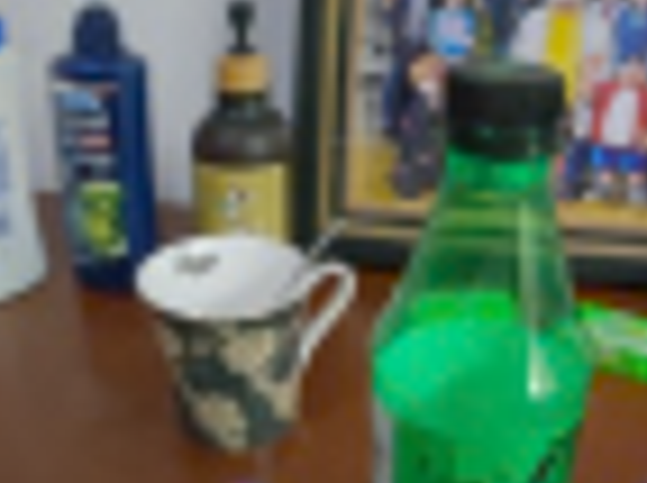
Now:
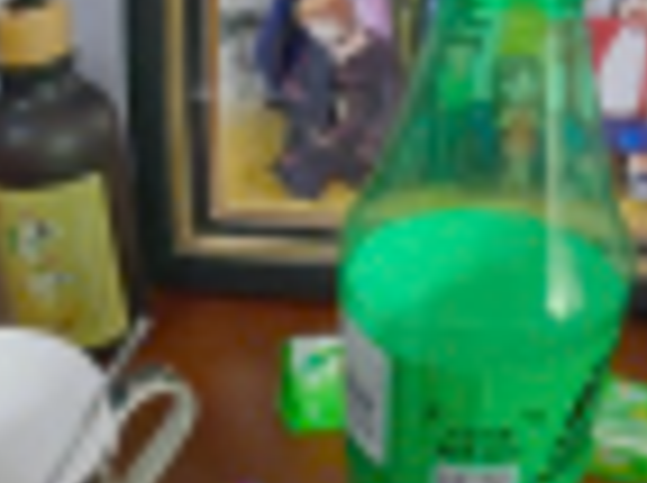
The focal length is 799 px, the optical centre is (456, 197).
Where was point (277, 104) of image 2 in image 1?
[394, 135]
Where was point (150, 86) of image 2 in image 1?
[310, 118]
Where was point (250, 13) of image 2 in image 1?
[377, 74]
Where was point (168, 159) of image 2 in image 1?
[317, 168]
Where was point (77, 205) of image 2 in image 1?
[266, 183]
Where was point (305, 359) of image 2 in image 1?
hidden
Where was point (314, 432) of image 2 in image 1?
hidden
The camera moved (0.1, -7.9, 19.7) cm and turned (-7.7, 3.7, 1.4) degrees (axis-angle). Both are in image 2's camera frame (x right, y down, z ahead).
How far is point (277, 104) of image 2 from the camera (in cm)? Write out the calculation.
Match in image 1: (394, 135)
Lens distortion: small
Corrected for the turn = (394, 135) rotated by (7.7, -3.7, -1.4) degrees = (337, 27)
Disparity in y = 27 - 104 = -77 px
Pixels from centre = 27 - 197 = -170 px
Depth = (focal length × move down - pixels from centre × move ahead) / disparity = (799 × (-7.9) - (-170) × 19.7) / (-77) = (-6312.1 - (-3349)) / (-77) = -2963.1 / (-77) = 38.5 cm
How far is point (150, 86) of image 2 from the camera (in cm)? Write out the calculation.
Match in image 1: (310, 118)
Lens distortion: too large to triangulate
Depth ≈ 37.1 cm
